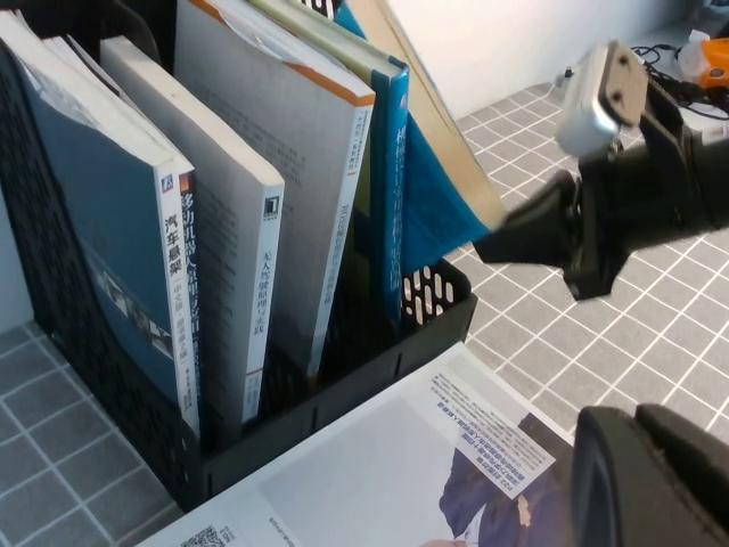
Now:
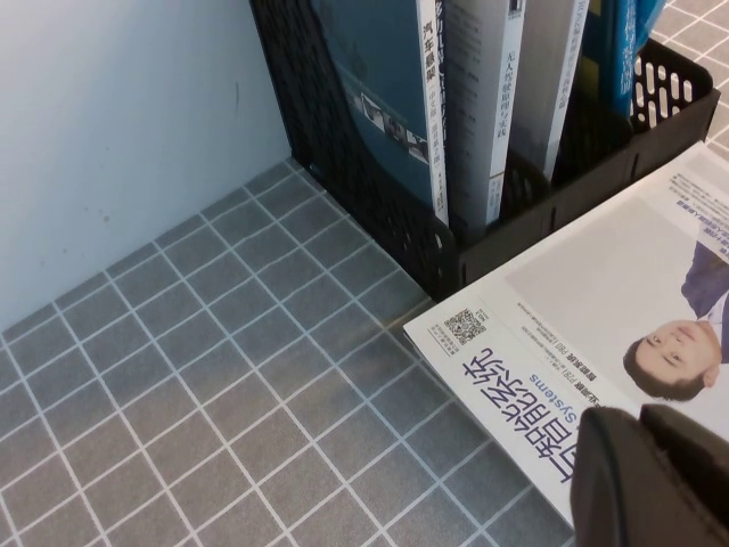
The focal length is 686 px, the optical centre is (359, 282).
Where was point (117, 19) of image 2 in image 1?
out of view
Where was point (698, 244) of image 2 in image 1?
[457, 451]
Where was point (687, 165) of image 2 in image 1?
[447, 365]
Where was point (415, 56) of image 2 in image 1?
[157, 247]
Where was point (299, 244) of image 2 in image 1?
[22, 429]
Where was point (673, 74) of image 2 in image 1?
[436, 275]
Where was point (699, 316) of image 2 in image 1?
[456, 535]
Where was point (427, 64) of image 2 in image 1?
[171, 257]
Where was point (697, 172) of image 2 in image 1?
[457, 373]
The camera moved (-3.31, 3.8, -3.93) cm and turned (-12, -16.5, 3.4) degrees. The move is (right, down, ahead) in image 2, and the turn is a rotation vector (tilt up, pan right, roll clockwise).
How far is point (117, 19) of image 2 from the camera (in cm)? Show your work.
Same point in image 1: out of view, so can't triangulate
Depth ≈ 48.7 cm
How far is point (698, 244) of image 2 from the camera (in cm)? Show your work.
Same point in image 1: (457, 451)
Lens distortion: small
Corrected for the turn = (457, 451) rotated by (12, 16.5, -3.4) degrees = (674, 299)
Disparity in y = 299 - 244 = 55 px
Pixels from centre = 299 - 282 = 17 px
Depth = (focal length × move down - pixels from centre × move ahead) / disparity = (686 × 3.8 - 17 × (-3.93)) / 55 = (2606.8 - (-66.81)) / 55 = 2673.61 / 55 = 48.6 cm
